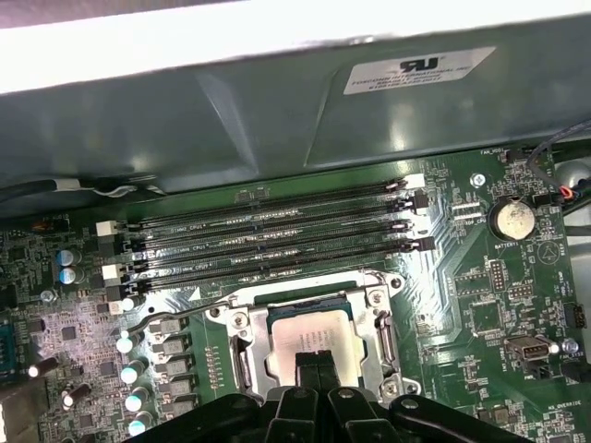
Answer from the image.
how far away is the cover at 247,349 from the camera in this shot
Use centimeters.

The camera is 18.0 centimeters from the cover at 247,349.

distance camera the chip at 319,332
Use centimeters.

Its depth is about 18.0 centimeters.

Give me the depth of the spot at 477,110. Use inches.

Approximately 4.8 inches.

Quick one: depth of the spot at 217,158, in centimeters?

Estimated at 13.1 centimeters.

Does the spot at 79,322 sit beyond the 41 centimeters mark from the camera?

No

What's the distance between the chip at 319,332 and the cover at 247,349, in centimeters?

The distance is about 3.7 centimeters.

